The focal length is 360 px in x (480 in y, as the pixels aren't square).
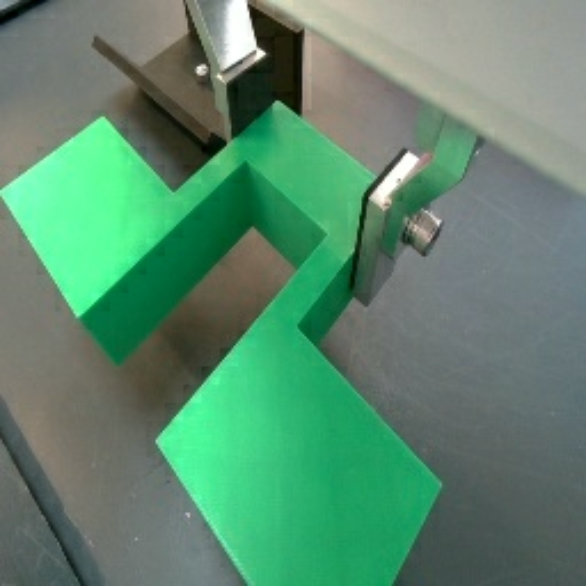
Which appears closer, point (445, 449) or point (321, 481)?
point (321, 481)

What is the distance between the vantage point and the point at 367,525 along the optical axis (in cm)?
9.6

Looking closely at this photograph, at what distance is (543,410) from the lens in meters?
0.174

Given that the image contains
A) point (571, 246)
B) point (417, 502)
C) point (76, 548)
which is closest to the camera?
point (417, 502)

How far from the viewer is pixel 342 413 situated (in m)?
0.108

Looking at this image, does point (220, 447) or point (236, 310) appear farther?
point (236, 310)

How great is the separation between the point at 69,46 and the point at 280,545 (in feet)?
1.175

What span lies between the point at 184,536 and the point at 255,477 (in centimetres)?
7.5

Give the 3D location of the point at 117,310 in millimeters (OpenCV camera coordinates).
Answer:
(-64, 5, 135)

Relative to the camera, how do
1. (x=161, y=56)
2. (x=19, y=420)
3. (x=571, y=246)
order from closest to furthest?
(x=19, y=420)
(x=571, y=246)
(x=161, y=56)

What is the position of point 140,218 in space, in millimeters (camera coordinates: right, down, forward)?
(-57, -22, 140)

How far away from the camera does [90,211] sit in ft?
0.464

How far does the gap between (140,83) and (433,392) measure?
22.4 centimetres

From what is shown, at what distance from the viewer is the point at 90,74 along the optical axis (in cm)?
29.4

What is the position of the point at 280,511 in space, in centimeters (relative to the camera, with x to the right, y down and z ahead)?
(-0.2, 4.5, 9.7)

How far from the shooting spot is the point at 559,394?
0.178 metres

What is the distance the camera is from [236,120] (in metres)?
0.157

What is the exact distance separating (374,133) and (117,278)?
199 mm

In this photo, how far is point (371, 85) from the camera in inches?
11.18

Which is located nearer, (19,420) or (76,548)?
(76,548)

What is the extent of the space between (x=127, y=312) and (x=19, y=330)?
0.338 ft

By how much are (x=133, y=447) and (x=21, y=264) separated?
0.392ft

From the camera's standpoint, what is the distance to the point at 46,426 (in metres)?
0.174
